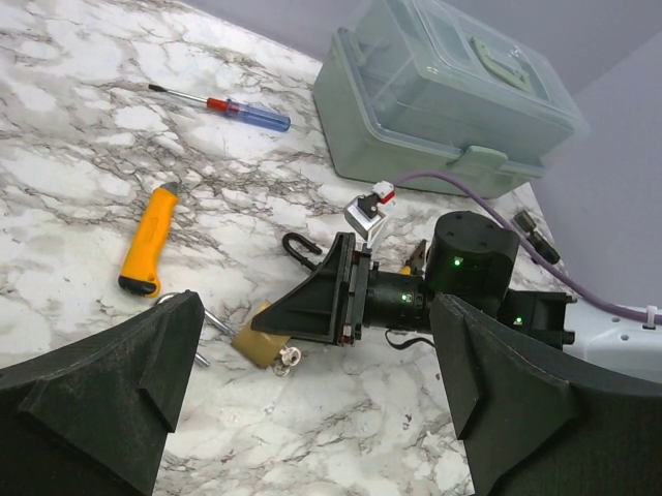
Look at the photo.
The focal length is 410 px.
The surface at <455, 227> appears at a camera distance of 13.4 in.
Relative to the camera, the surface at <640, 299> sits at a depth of 29.8 in.
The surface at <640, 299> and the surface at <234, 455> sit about 30.7 in from each other.
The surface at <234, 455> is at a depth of 14.6 in.
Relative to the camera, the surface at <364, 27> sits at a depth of 22.0 in.
